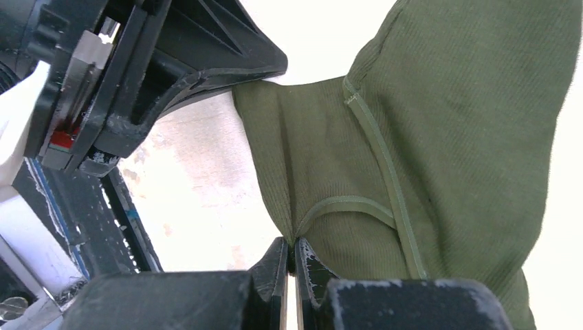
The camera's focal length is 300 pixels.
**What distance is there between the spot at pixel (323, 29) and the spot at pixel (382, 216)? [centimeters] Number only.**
12.5

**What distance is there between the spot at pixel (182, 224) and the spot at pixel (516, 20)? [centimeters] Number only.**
25.9

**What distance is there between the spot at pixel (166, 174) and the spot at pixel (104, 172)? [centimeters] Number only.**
12.5

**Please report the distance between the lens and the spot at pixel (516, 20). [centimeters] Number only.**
15.1

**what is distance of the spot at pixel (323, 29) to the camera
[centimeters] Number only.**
18.8

